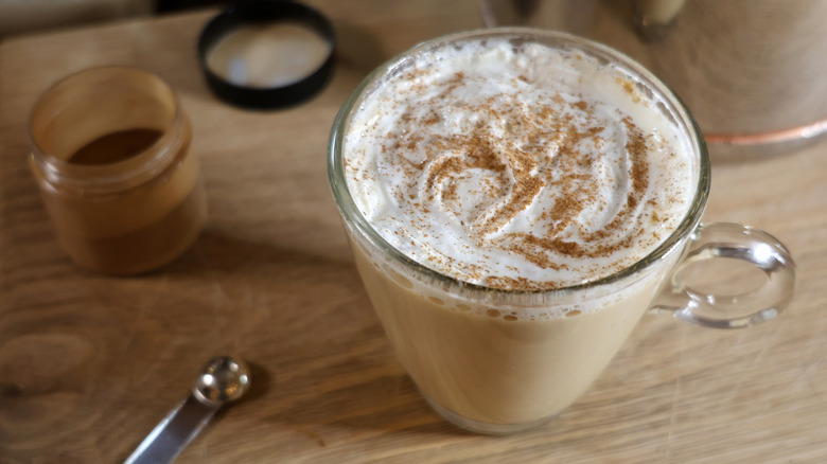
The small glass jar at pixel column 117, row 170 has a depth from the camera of 13.7 inches.
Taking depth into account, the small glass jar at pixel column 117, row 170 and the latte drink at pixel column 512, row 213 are 4.8 inches apart.
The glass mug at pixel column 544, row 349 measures 3.8 inches across.
